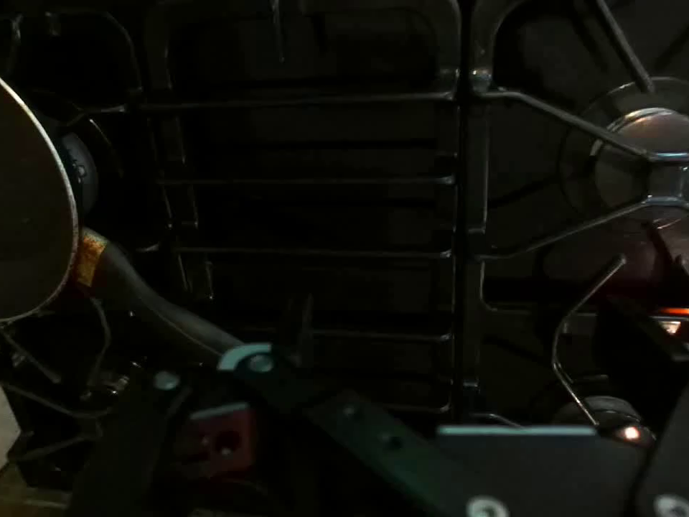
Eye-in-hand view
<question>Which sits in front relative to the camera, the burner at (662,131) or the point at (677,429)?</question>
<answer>The point at (677,429), I think.</answer>
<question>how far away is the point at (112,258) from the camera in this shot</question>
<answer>About 0.353 m from the camera.</answer>
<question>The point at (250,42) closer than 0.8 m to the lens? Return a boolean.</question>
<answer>true</answer>
